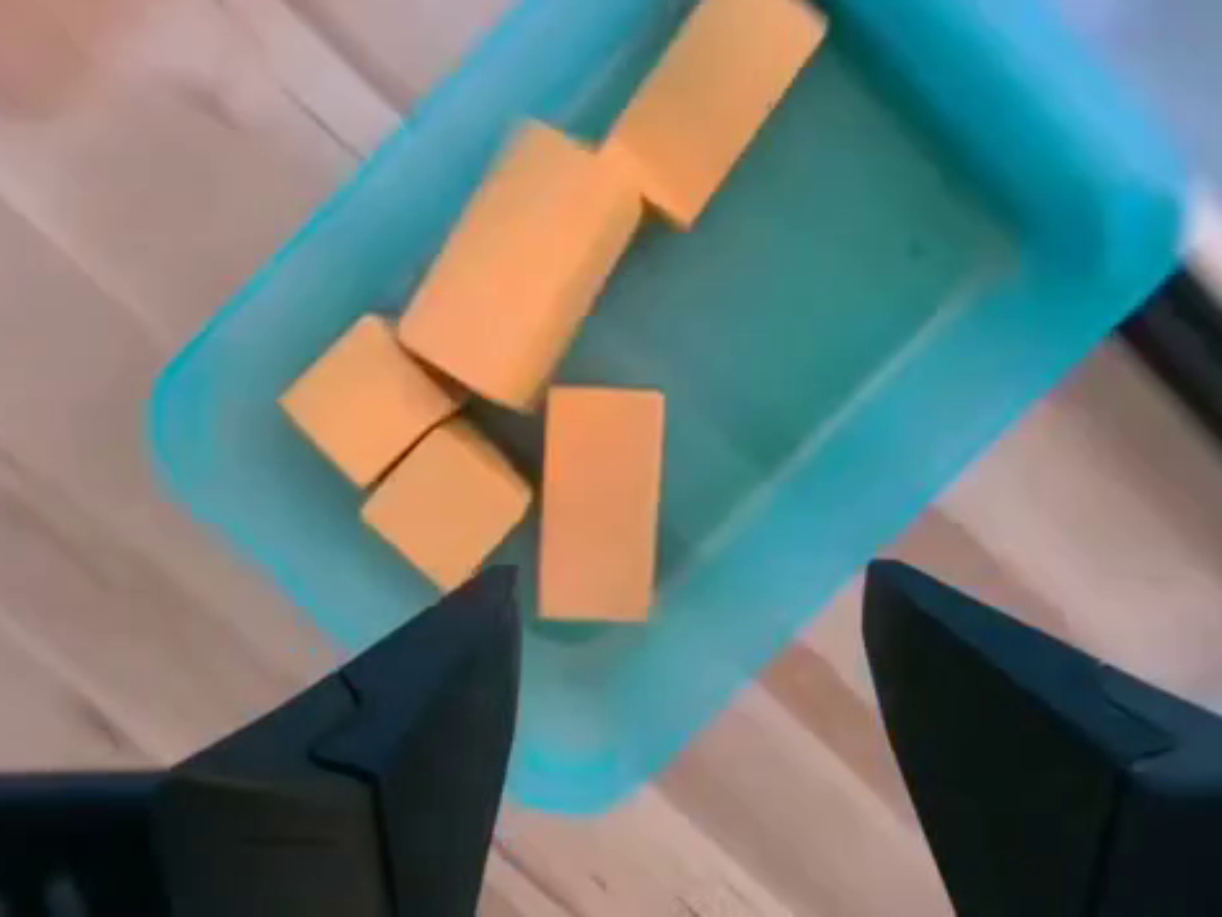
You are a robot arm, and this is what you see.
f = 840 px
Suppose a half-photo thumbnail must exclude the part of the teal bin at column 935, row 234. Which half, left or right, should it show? left
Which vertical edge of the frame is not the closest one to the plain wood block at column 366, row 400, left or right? right
